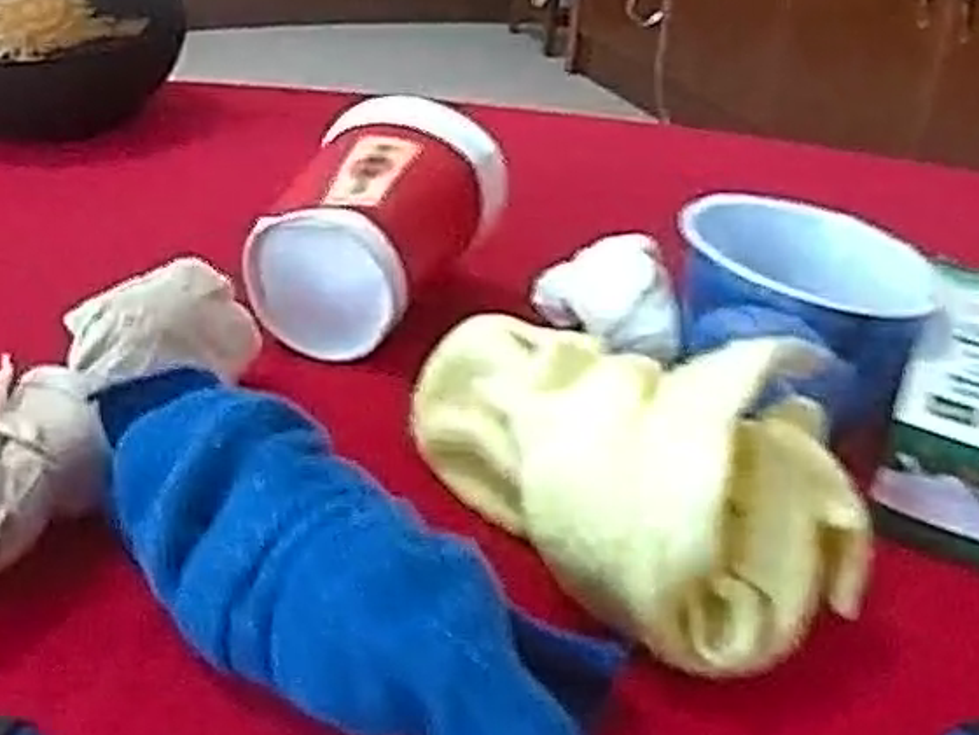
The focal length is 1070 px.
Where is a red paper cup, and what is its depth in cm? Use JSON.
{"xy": [380, 223], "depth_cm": 31.9}
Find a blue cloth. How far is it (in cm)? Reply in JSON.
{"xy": [341, 573], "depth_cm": 19.5}
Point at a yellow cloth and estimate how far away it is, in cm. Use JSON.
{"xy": [656, 494], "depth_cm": 21.0}
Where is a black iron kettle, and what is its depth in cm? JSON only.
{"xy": [48, 30], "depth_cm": 45.6}
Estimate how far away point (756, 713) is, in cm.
22.3
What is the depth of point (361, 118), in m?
0.365
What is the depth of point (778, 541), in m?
0.214
